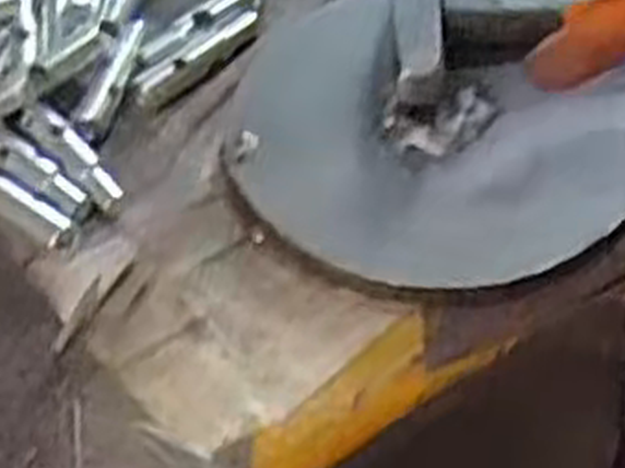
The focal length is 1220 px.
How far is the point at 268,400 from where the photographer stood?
32.9 centimetres

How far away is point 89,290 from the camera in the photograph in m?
0.35

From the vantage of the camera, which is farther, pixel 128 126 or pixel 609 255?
pixel 128 126

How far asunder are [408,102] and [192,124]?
0.07 m

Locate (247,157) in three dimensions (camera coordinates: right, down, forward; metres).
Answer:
(-0.020, -0.024, 0.374)

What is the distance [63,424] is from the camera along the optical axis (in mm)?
330

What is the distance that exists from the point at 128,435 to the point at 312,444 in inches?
1.95

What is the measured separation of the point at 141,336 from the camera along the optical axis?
0.34 metres

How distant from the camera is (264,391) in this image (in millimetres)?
332

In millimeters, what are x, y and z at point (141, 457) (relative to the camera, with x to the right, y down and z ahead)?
(-45, 59, 322)

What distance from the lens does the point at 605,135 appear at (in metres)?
0.37

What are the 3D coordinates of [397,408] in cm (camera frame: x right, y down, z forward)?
(2.2, 4.7, 33.3)

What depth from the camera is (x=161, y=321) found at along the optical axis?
347 mm

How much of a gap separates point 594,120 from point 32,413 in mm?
186

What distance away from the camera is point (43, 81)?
396 millimetres

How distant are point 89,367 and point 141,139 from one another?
8.8 cm

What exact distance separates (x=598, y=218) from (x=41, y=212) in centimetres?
16.4

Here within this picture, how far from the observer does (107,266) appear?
0.36 meters

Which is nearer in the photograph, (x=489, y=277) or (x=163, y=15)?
(x=489, y=277)
